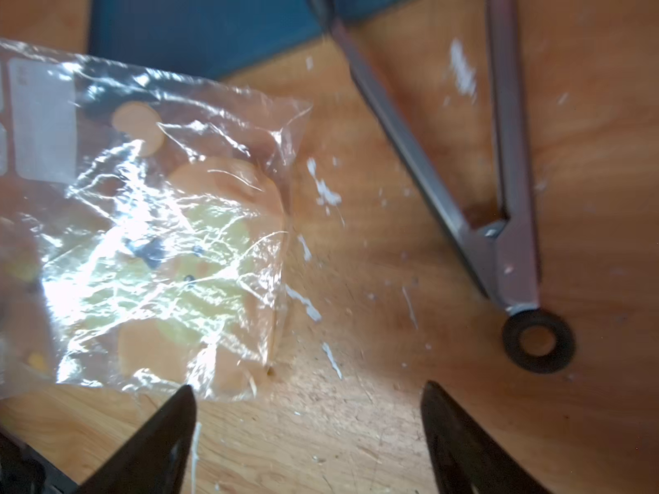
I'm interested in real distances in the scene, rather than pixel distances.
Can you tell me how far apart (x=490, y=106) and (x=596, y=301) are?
91mm

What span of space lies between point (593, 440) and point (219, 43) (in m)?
0.302

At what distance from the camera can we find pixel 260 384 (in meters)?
0.174

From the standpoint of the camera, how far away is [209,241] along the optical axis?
0.171 m

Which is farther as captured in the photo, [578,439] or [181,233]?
[181,233]

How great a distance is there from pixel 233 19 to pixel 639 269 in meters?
0.272

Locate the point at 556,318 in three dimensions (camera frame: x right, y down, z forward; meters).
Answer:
(0.086, 0.025, 0.112)

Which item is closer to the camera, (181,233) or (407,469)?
(407,469)

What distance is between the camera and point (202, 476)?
0.185 metres

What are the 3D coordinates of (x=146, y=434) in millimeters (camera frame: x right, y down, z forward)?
(-48, 45, 70)

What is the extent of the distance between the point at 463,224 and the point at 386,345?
6.9cm

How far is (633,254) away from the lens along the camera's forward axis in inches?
4.61

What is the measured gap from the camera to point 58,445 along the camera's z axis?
0.829ft

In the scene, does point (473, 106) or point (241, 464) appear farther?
point (241, 464)

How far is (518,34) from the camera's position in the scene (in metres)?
0.136

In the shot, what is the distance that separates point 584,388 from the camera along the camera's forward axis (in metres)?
0.119

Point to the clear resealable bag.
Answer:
(139, 215)

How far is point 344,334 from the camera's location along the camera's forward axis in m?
0.156
